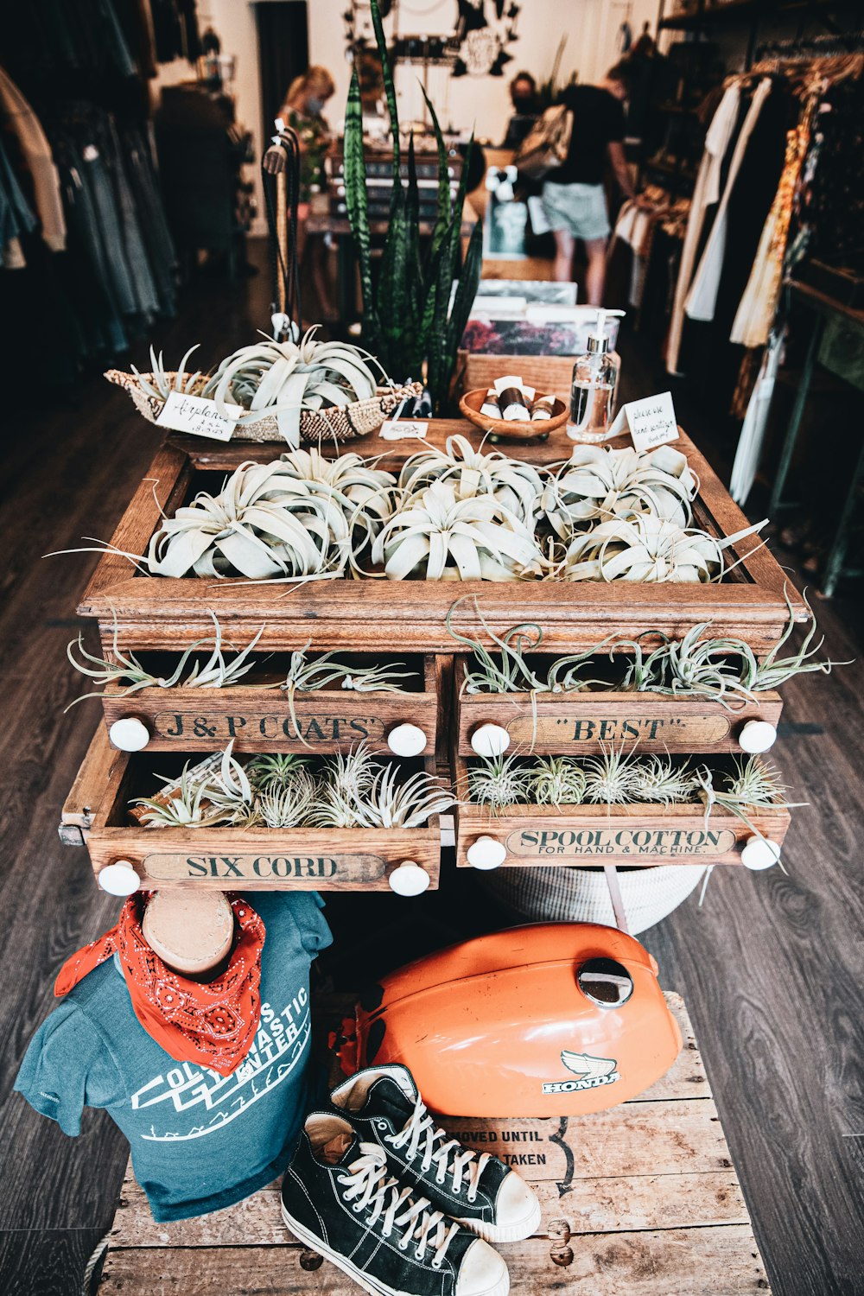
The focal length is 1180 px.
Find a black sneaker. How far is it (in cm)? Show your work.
Location: (436, 1156)
Endpoints: (344, 1081), (530, 1234)
Apparent size = sqrt((530 - 344)^2 + (1234 - 1081)^2) = 241 px
Actual size: about 27.0 cm
Distance from the camera = focal length * actual size / apparent size = 1180 * 27.0 / 241 = 132.2 cm
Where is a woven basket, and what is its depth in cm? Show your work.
Location: (310, 419)
Endpoints: (108, 380), (419, 396)
Apparent size = sqrt((419 - 108)^2 + (396 - 380)^2) = 311 px
Actual size: about 37.5 cm
Distance from the camera = focal length * actual size / apparent size = 1180 * 37.5 / 311 = 142.3 cm
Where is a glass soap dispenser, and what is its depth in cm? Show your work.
Location: (594, 386)
Endpoints: (586, 441), (604, 310)
Apparent size = sqrt((604 - 586)^2 + (441 - 310)^2) = 132 px
Actual size: about 17.0 cm
Distance from the camera = focal length * actual size / apparent size = 1180 * 17.0 / 132 = 152.0 cm
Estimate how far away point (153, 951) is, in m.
1.208
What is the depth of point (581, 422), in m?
1.543
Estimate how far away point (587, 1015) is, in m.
1.349
